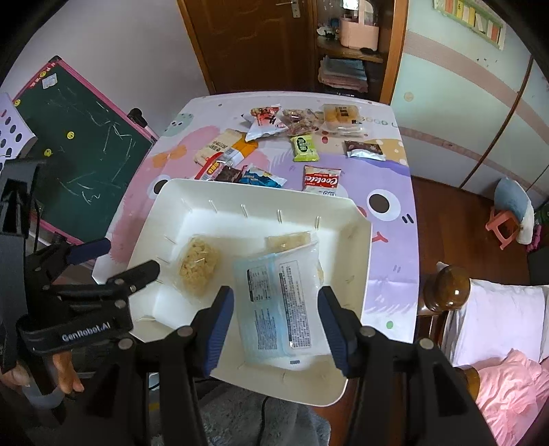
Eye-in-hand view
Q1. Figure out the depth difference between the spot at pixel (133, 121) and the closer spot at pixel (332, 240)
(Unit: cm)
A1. roughly 27.7 centimeters

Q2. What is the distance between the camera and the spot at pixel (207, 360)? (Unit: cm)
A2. roughly 6.9 centimeters

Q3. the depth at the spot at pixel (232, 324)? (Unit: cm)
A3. roughly 28.7 centimeters

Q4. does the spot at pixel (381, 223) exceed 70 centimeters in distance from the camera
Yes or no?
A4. no

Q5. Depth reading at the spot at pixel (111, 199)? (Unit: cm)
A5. roughly 56.5 centimeters

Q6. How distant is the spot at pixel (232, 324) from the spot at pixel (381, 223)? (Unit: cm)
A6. roughly 28.8 centimeters

